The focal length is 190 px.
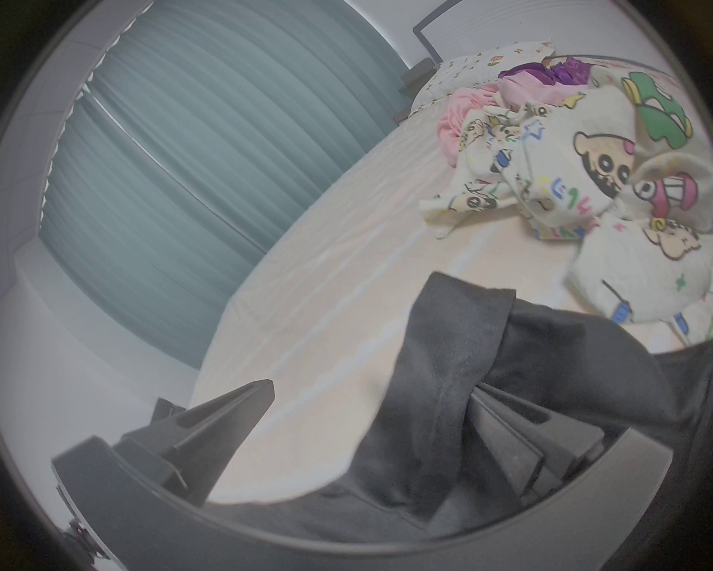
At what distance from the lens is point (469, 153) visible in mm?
168

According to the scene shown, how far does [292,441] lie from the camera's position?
0.504 ft

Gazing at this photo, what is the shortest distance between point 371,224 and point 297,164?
3.665 feet

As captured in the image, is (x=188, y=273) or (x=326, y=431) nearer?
(x=326, y=431)

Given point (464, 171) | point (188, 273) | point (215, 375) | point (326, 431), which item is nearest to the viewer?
point (326, 431)

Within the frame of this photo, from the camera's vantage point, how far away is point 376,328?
17.5 centimetres

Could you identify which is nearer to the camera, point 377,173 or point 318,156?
point 377,173

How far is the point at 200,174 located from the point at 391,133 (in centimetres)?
119.9

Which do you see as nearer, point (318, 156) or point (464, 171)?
point (464, 171)

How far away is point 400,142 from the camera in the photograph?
22.27 inches

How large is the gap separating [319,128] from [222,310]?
1599mm

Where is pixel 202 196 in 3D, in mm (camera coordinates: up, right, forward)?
(595, -1024, 997)

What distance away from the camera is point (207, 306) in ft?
4.593

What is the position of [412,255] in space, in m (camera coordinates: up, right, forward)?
(0.033, 0.060, 0.198)

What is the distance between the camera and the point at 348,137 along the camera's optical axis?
1.087 m

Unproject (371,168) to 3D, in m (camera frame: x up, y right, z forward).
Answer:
(0.381, 0.051, 0.568)

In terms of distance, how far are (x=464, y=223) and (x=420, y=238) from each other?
5.0cm

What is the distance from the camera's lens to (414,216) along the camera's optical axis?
23.7 centimetres

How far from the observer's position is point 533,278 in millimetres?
101

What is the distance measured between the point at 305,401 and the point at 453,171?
34.8 cm

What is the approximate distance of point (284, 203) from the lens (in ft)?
3.934

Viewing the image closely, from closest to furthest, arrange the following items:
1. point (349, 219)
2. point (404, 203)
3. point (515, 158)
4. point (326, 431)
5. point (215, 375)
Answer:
point (515, 158)
point (326, 431)
point (404, 203)
point (349, 219)
point (215, 375)

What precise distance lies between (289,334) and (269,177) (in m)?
1.210
